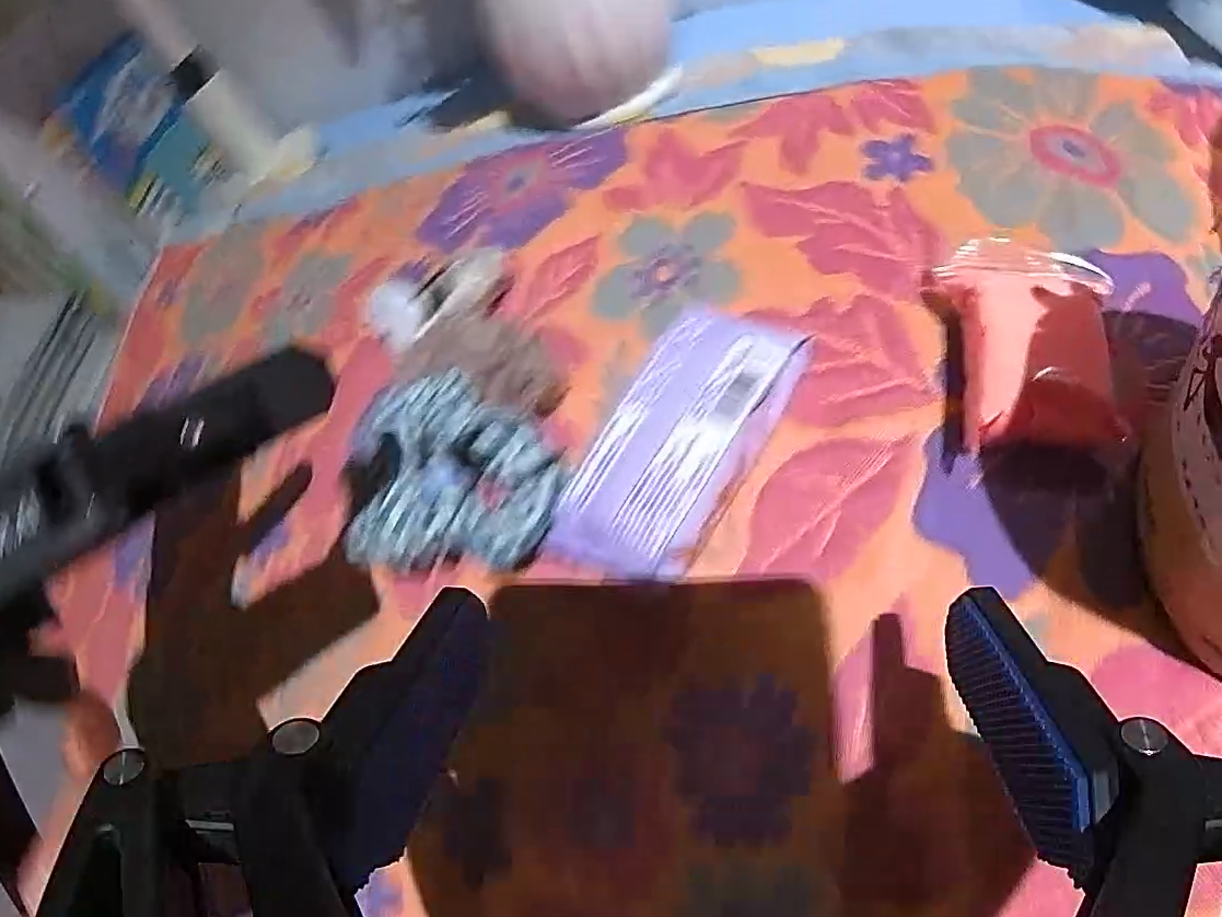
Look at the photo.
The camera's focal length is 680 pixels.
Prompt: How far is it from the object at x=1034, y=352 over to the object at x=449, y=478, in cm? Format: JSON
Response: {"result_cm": 16.2}

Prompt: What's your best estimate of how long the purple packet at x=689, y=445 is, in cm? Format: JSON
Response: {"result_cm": 8.2}

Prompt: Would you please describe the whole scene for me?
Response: A black gripper is held over a table covered with a brightly coloured floral cloth in orange, pink, purple and grey. On the cloth are a soft-looking brown and striped blue item, a flat purple packet, and a reddish container with a clear top, with part of a rounded pinkish object at the right edge. The image is blurred in places, and strong light casts dark shadows across the cloth.

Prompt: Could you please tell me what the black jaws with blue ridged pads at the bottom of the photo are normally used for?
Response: They are normally used for gripping and picking up objects.

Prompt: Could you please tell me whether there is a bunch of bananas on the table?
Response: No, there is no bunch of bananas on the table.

